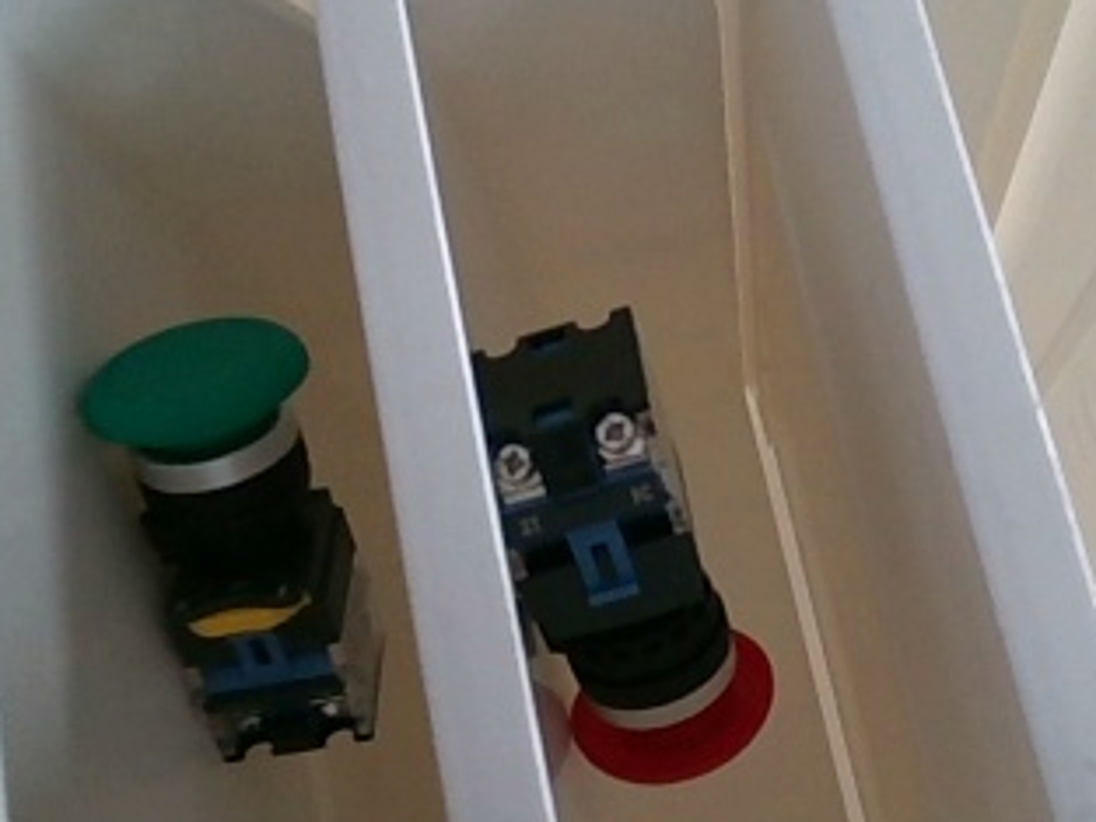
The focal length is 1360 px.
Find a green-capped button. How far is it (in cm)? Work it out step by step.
Pixel: (187, 393)
Edges: (85, 390), (295, 390)
Size in pixels = 295 - 85 = 210 px
Actual size ≈ 3.5 cm
Depth = focal length · actual size / size in pixels = 1360 · 3.5 / 210 = 22.7 cm
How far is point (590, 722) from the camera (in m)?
0.242
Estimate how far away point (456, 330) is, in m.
0.174
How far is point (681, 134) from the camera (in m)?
0.301
